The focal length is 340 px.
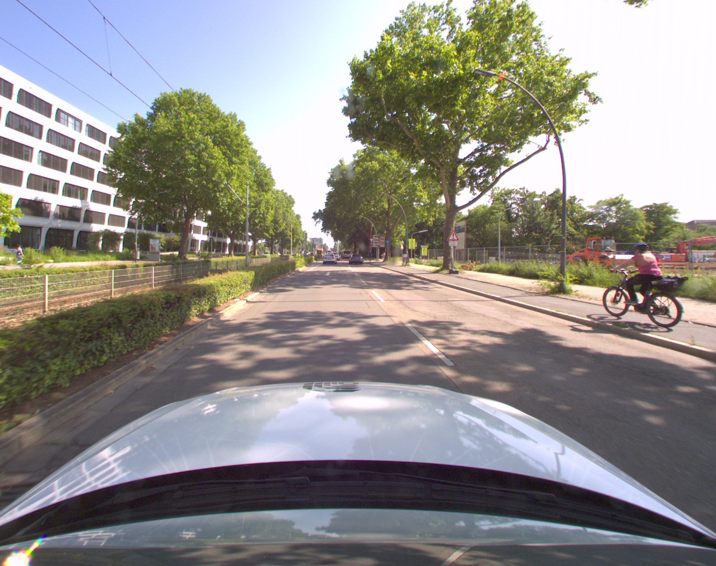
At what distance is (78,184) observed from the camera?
48.9m

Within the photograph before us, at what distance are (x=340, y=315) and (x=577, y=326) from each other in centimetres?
513

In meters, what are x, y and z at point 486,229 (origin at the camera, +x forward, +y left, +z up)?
(52.43, -18.85, 7.95)

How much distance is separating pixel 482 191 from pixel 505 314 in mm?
17663

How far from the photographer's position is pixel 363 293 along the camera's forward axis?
492 inches

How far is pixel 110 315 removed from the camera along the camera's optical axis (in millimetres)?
4343

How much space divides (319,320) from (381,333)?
64.4 inches

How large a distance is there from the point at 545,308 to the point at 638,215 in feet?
180

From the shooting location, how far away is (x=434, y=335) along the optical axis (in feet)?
21.3

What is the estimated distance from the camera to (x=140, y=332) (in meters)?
4.93

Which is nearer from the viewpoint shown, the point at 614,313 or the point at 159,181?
the point at 614,313

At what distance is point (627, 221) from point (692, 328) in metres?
57.2

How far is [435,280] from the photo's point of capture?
776 inches

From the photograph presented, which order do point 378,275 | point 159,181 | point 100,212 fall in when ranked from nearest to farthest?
point 378,275 < point 159,181 < point 100,212

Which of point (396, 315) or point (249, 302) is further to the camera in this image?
point (249, 302)

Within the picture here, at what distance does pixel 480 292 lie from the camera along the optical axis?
14.2 metres

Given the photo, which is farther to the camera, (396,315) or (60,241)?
(60,241)

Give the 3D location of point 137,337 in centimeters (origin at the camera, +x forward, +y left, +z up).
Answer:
(487, 328, -80)

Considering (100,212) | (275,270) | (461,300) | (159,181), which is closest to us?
(461,300)

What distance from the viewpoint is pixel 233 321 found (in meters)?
7.40

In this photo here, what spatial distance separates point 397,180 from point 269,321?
40.7 metres

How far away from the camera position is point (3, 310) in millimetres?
7543

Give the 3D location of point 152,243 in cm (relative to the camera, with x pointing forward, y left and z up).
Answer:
(4117, 2642, 498)
